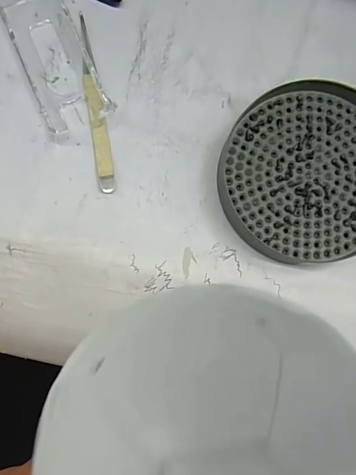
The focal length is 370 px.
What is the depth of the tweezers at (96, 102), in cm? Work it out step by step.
Opposite edges: (81, 12), (108, 193)
True span parallel to the image plane ~ 12.3 cm
Span in the image = sqrt((108 - 81)**2 + (193 - 12)**2) = 183 px
Distance from the camera = focal length * true span / span in the image = 370 * 12.3 / 183 = 24.9 cm
